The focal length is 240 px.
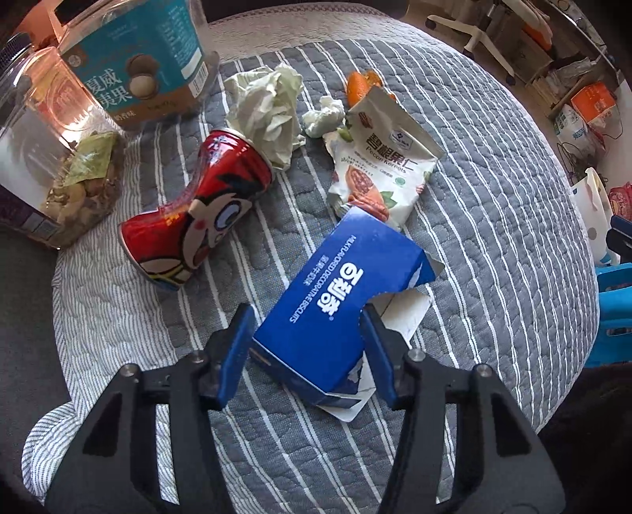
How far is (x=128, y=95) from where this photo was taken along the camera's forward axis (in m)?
0.118

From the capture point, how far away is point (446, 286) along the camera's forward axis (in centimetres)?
14.6

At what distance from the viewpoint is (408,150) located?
0.502ft

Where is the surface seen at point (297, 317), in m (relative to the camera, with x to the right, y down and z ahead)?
(-0.003, 0.032, 0.109)

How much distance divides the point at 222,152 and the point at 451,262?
0.160 m

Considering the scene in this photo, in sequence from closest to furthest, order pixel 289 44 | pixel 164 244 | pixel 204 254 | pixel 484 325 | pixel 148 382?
1. pixel 148 382
2. pixel 164 244
3. pixel 204 254
4. pixel 484 325
5. pixel 289 44

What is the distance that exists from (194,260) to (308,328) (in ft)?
0.210

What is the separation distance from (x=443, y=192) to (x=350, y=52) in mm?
173

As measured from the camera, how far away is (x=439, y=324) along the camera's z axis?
139mm

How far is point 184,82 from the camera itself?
129 mm

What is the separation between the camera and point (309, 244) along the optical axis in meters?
0.148

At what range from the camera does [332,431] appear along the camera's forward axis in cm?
11.8

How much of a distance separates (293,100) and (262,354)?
137mm

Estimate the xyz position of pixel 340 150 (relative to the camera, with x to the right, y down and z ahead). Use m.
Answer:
(0.024, -0.067, 0.155)

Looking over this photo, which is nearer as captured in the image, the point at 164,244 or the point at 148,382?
the point at 148,382

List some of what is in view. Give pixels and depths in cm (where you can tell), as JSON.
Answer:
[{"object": "blue biscuit box", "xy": [340, 301], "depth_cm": 11.1}, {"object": "dented red can", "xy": [193, 214], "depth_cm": 9.6}, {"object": "teal-labelled jar", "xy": [138, 63]}, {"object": "white snack pouch", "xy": [379, 166], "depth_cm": 15.5}]

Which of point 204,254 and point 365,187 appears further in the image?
point 365,187

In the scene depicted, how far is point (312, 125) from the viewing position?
15.2 centimetres
